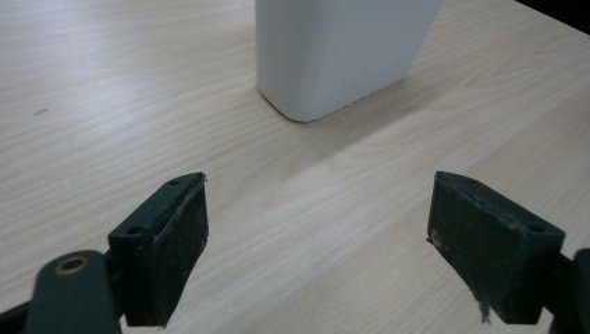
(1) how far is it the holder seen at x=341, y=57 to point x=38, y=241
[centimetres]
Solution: 20.6 centimetres
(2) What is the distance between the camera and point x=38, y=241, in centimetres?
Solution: 15.7 centimetres
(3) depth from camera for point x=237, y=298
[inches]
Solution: 6.0 inches
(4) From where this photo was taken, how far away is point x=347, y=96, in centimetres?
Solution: 24.2 centimetres
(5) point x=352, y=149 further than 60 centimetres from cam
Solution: no
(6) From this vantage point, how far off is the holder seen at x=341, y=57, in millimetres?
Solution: 202 millimetres
